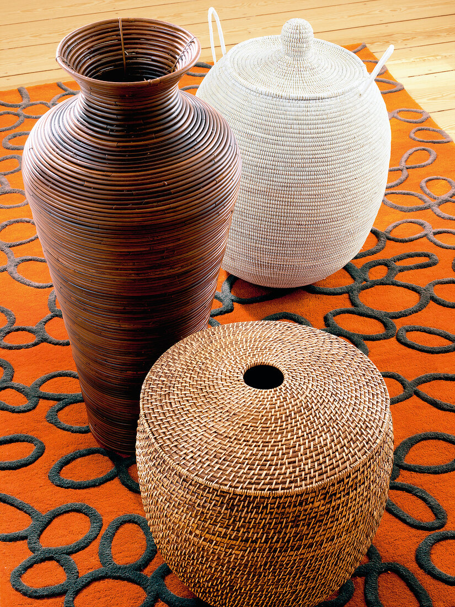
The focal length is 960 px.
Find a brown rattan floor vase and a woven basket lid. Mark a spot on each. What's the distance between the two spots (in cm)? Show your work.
Brown rattan floor vase: at (129, 209), depth ≈ 151.8 cm
Woven basket lid: at (268, 416), depth ≈ 150.4 cm
Gap in the image plane ≈ 39.3 cm
Depth gap = 151.8 − 150.4 = 1.4 cm
Distance = √(gap in the image plane² + depth gap²) = √(39.3² + 1.4²) = 39.3 cm
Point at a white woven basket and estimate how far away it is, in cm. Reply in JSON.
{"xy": [301, 152], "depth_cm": 199.8}
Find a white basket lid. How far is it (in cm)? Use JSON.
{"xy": [294, 65], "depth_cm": 205.4}
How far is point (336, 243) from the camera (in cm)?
212.9
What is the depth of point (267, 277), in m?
2.194
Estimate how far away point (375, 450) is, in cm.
150.2
